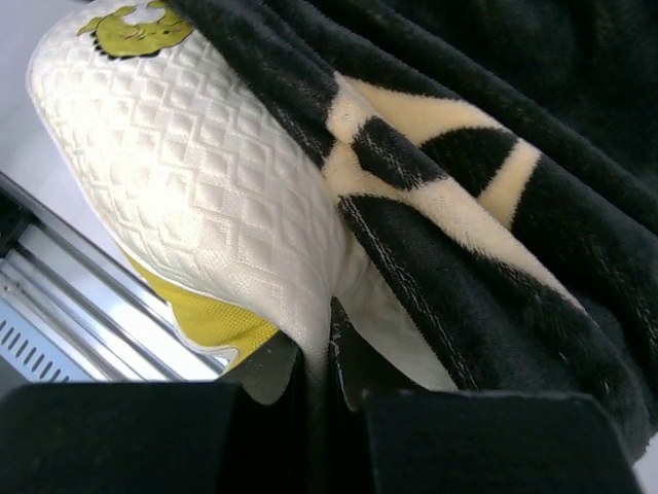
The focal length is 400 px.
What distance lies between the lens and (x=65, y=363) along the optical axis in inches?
14.08

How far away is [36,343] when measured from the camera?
1.198 ft

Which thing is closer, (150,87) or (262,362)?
(262,362)

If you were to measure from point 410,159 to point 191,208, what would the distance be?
0.07 m

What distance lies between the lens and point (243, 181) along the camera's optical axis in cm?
11.7

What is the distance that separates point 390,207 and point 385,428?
11.0cm

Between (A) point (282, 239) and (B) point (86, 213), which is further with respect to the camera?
(B) point (86, 213)

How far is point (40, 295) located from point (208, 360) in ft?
0.58

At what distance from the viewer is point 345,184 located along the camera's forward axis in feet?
0.44

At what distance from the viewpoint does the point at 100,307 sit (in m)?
0.36

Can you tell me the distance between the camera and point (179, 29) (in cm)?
14.0

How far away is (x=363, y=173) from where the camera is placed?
0.14 metres

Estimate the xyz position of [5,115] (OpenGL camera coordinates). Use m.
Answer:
(-0.338, 0.141, -0.416)

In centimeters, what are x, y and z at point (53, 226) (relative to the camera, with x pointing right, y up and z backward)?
(-26.6, 2.3, -38.5)

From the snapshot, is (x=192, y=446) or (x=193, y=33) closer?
(x=192, y=446)

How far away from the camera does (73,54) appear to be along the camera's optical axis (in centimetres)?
13.5

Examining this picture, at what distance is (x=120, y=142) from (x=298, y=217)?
58 millimetres
